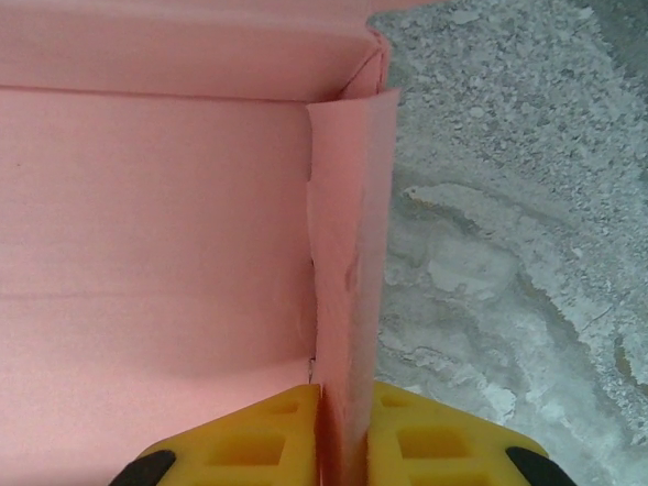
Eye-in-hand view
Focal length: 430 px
Q1. What is the Euclidean distance between the spot at x=446, y=271 and the box seen at x=147, y=219 in centimetres? No need to be exact.
A1. Approximately 7cm.

Q2. How far is the spot at x=316, y=155 located from the spot at x=452, y=432 in centimetres? No need to be exact.
A2. Somewhere around 6cm.

Q3. What's the camera depth reading for the box seen at x=147, y=219 in centimetres? No need to be exact.
A3. 9cm.

Q4. The spot at x=316, y=155 or the spot at x=446, y=271: which one is nearer the camera?
A4. The spot at x=316, y=155 is closer.

Q5. Of the spot at x=452, y=432 and the spot at x=446, y=122, which sits deeper in the scene?
A5. The more distant is the spot at x=446, y=122.

Q6. Which sits in front relative to the camera, the spot at x=257, y=482 or the spot at x=94, y=107?
A6. The closer one is the spot at x=257, y=482.

